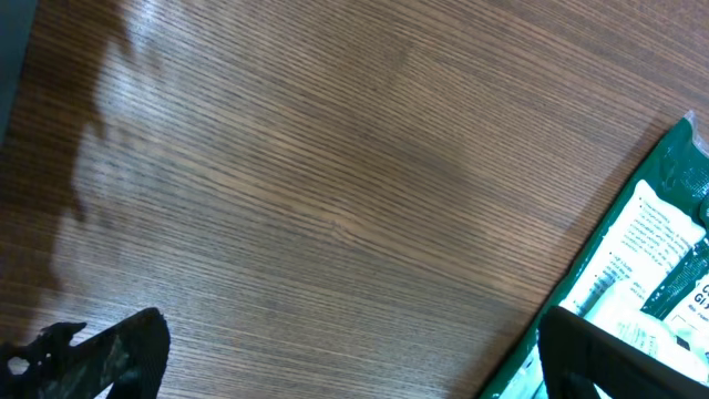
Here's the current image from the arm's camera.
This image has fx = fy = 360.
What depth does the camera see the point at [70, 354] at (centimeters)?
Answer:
Roughly 6.9 centimeters from the viewpoint.
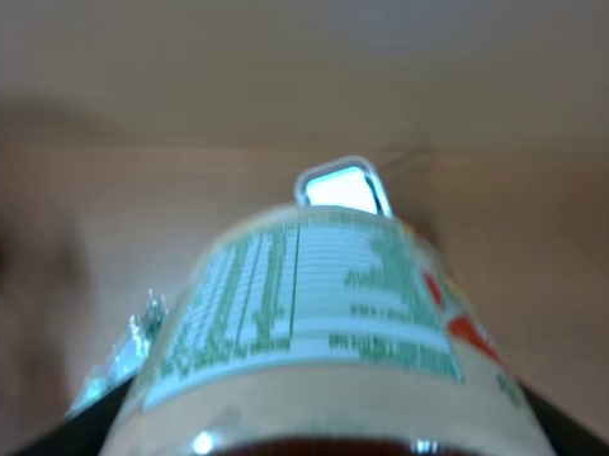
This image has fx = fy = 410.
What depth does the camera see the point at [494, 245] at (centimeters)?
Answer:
Roughly 43.6 centimeters from the viewpoint.
